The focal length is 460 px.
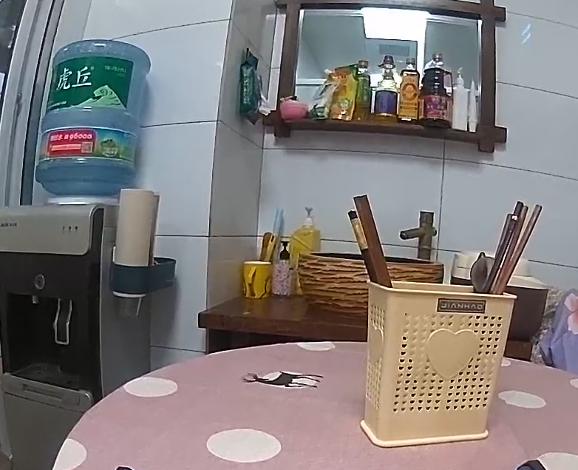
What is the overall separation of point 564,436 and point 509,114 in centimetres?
122.5

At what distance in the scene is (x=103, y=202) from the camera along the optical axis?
1.015 metres

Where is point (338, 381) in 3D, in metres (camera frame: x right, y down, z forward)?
(0.068, 0.200, 0.596)

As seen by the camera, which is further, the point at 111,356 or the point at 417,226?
the point at 417,226

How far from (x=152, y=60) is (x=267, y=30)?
0.456 meters

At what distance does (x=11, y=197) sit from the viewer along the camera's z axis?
1.084 metres

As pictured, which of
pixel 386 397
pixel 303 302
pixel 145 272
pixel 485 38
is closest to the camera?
pixel 386 397

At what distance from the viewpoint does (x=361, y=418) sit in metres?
0.471

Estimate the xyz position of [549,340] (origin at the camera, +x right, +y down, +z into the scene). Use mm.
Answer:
(603, 219, 907)

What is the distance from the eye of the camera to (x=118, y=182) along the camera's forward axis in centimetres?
107.4

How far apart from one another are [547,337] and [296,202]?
891 mm

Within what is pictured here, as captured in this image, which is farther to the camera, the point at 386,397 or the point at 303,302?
the point at 303,302

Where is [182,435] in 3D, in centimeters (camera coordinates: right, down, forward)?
(-10.9, 19.3, 40.9)

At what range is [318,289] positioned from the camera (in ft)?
3.611

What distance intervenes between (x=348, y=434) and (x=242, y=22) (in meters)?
1.177

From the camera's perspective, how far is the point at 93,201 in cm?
101.6

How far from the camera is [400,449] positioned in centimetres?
39.0

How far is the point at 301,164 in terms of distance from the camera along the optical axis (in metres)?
1.511

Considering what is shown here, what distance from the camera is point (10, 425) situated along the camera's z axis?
0.952m

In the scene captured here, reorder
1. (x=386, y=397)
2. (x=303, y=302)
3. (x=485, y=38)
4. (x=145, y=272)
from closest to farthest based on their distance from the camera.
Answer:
(x=386, y=397) < (x=145, y=272) < (x=303, y=302) < (x=485, y=38)

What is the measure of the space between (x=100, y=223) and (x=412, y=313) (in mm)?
751

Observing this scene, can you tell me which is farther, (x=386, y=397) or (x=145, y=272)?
(x=145, y=272)

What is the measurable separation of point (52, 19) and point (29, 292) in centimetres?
80.1
